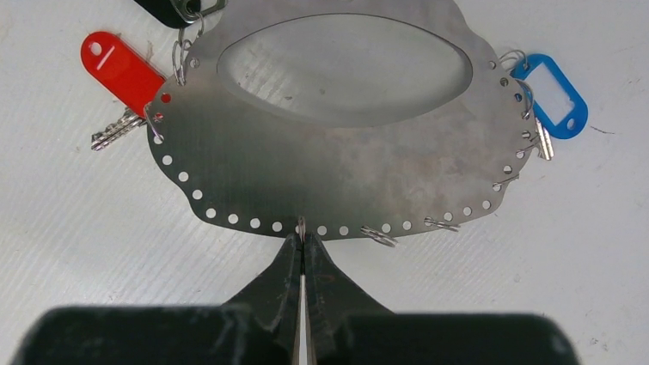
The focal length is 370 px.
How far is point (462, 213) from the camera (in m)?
0.187
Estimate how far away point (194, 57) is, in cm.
16.9
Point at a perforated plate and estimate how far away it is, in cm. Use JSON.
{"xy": [328, 172], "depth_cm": 17.9}
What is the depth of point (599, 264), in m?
0.214
